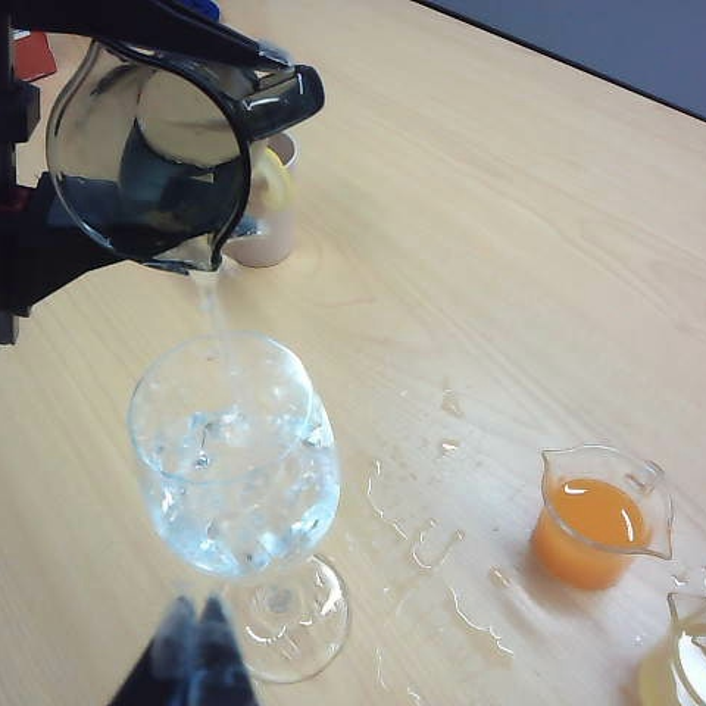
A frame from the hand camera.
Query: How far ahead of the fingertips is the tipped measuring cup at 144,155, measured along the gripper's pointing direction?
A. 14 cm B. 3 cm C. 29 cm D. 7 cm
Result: A
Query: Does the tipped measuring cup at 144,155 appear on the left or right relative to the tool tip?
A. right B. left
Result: B
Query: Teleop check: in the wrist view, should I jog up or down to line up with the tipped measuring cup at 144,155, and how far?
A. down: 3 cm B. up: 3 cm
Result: B
